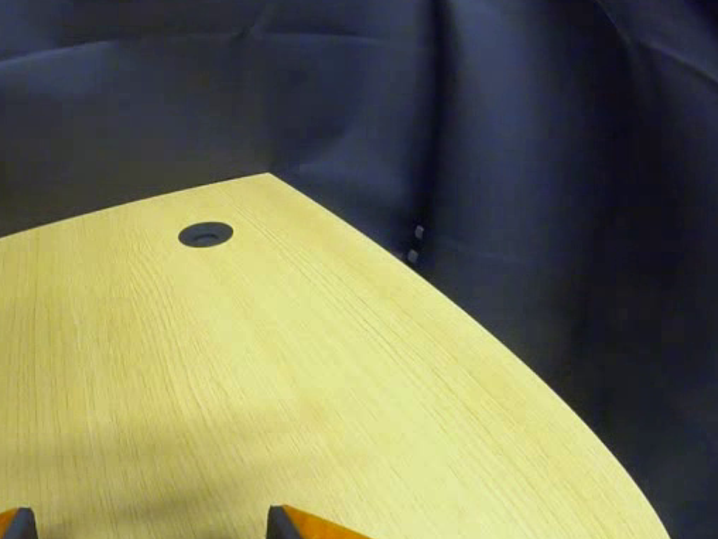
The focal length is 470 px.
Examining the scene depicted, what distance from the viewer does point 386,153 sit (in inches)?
23.98

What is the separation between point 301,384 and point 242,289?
0.399 feet

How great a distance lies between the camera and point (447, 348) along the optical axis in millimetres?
304

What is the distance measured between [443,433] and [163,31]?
1.538ft

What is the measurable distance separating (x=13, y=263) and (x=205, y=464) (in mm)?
344

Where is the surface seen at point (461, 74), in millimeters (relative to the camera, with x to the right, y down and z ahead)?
(156, -264, 513)

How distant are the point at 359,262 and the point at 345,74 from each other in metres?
0.298

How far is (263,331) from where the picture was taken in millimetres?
308

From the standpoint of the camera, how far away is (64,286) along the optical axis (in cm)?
33.9

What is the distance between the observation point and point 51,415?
214 mm

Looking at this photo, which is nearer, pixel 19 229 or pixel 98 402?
pixel 98 402

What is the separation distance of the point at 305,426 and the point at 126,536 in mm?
116

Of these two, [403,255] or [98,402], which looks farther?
[403,255]

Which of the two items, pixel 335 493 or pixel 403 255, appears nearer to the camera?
pixel 335 493

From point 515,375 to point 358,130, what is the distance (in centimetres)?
41.8

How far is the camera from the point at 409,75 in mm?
555

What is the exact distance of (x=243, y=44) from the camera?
1.472 feet

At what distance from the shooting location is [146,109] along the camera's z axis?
431 mm

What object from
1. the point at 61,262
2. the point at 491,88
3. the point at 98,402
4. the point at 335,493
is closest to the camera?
the point at 335,493

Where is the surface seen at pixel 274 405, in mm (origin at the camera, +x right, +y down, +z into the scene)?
(-45, 88, 249)

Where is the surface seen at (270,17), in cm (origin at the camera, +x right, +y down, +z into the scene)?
(-6.0, -32.2, 44.3)

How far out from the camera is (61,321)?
0.295 m

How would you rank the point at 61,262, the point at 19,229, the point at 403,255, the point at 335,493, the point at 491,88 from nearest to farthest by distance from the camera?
the point at 335,493, the point at 61,262, the point at 19,229, the point at 491,88, the point at 403,255
